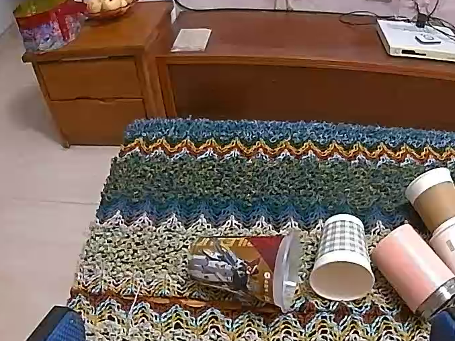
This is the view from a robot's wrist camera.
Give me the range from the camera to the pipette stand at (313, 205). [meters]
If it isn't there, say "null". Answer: null
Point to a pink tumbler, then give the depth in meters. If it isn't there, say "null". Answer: (413, 270), 0.426 meters
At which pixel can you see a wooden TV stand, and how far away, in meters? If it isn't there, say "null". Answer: (359, 74), 1.356 meters
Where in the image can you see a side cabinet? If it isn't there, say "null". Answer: (90, 74)
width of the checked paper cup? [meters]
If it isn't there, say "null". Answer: 0.058 meters
